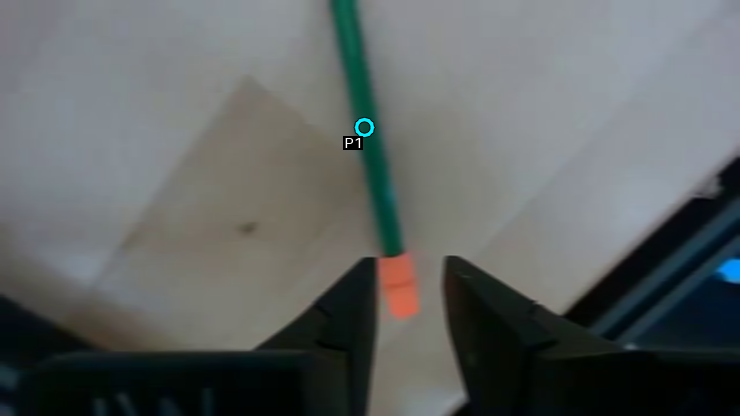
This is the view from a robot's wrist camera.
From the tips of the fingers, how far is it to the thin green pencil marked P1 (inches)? The distance separating the thin green pencil marked P1 from the fingertips is 1.8 in.
